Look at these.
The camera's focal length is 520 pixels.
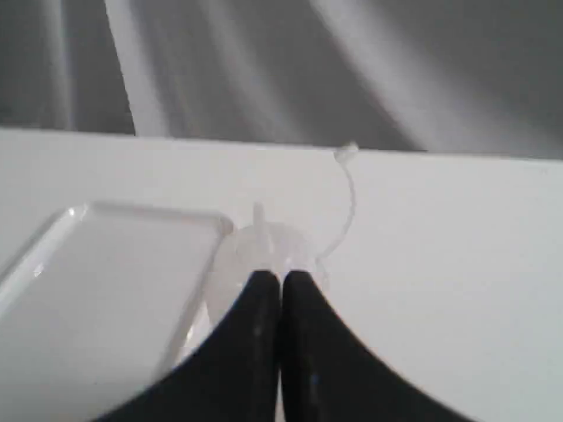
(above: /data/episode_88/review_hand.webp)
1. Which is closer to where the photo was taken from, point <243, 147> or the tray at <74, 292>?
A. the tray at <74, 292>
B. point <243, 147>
A
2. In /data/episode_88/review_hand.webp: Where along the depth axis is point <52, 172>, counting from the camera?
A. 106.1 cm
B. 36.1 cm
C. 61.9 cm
C
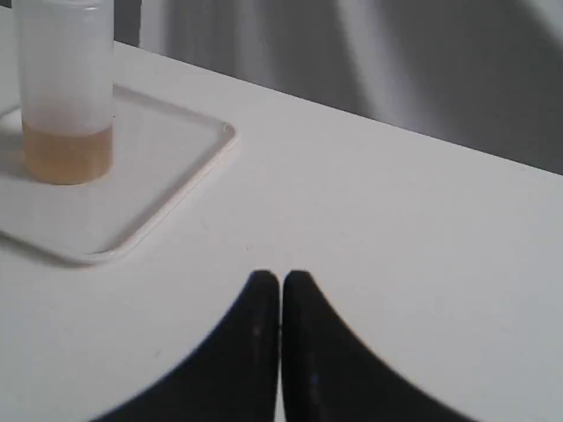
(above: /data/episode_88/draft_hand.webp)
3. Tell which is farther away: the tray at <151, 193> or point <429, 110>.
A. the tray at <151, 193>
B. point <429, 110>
B
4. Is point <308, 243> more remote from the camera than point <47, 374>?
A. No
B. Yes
B
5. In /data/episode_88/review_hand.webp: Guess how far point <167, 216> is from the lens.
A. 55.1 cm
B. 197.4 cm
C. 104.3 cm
A
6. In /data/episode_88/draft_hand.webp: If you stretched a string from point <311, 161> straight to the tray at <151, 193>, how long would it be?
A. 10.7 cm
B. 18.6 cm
B
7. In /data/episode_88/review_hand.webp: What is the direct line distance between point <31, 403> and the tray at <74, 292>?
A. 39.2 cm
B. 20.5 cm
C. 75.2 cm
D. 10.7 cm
D
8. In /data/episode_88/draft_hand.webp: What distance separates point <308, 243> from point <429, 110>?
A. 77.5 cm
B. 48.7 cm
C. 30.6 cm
A
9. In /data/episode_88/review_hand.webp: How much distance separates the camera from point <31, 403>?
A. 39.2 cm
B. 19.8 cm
A
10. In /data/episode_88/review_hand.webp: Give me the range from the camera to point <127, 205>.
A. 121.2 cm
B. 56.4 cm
B
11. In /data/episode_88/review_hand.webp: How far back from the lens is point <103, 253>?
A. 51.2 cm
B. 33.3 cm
A
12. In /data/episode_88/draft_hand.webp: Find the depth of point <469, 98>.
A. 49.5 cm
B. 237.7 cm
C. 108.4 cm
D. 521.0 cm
C
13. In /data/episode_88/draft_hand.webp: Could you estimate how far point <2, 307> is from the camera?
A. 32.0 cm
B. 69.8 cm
A
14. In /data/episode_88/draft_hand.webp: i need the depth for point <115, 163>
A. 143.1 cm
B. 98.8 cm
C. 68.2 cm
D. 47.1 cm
D
